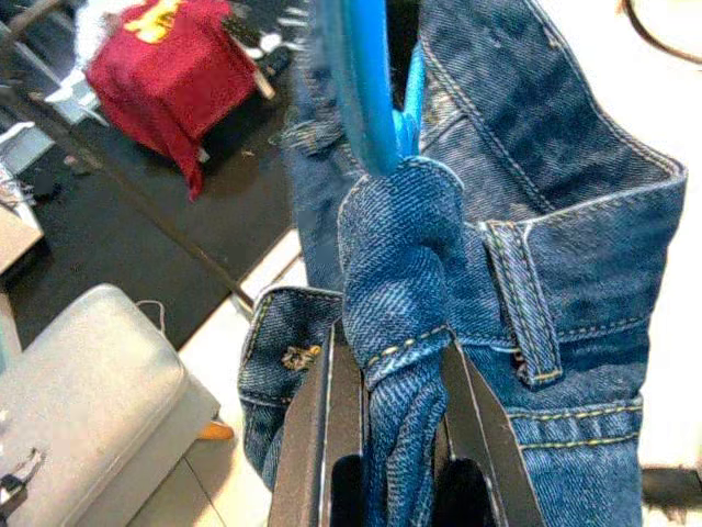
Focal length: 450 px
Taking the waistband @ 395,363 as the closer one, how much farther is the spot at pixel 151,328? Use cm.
approximately 93.5 cm
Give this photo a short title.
Gripper holding denim jeans by a blue hanger
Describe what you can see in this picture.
A dark gripper is pinching part of a pair of blue denim jeans, with a bright blue hanger at the top. Behind it are a pale padded seat on a light tiled floor, and a red cloth with a yellow design draped over something in a cluttered area with a dark floor.
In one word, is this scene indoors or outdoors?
Indoors
